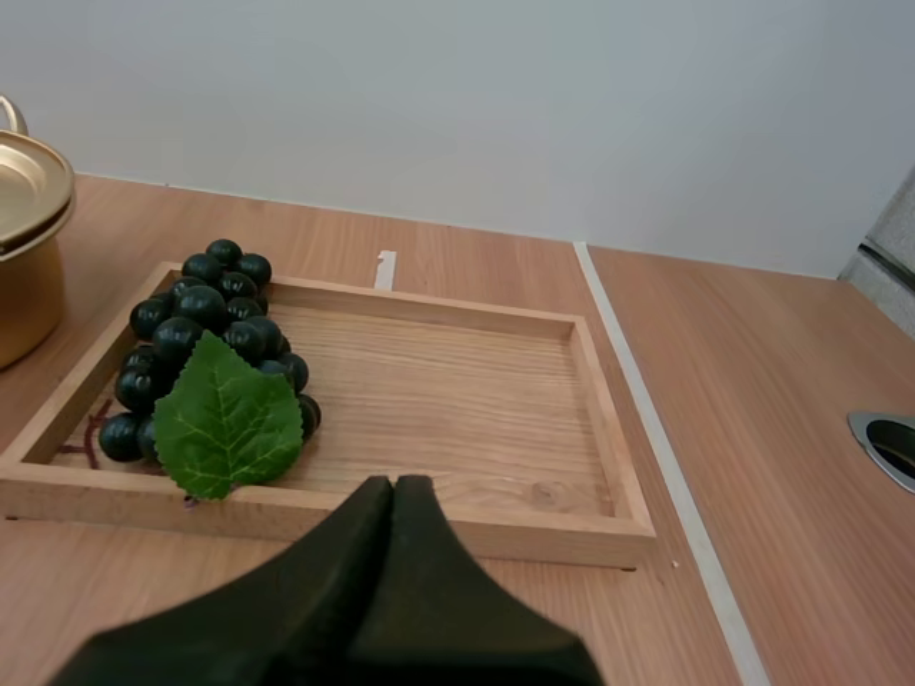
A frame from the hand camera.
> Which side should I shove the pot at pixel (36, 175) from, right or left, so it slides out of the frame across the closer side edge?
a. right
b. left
a
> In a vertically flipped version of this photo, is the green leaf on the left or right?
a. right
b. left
b
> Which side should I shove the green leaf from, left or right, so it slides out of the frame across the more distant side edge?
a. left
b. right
a
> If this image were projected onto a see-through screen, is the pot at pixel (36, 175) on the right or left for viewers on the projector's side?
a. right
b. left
b
